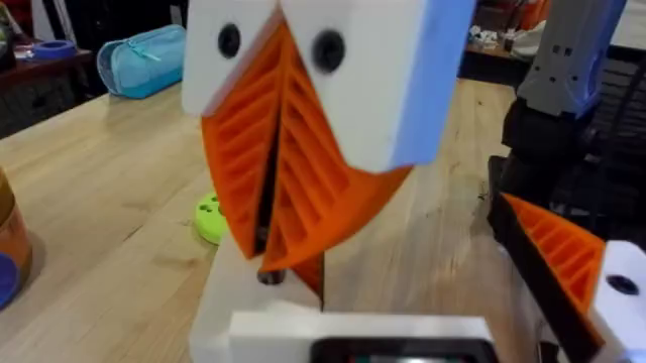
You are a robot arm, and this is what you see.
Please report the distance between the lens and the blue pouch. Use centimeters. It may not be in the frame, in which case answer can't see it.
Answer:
Roughly 70.4cm.
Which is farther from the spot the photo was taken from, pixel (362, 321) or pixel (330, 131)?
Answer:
pixel (330, 131)
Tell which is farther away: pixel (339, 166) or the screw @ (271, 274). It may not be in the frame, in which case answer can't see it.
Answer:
The screw @ (271, 274), by depth.
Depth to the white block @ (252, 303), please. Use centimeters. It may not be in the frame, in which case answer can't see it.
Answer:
Around 12.1cm.
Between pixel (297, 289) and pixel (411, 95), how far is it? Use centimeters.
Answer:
It comes to 9.6cm.
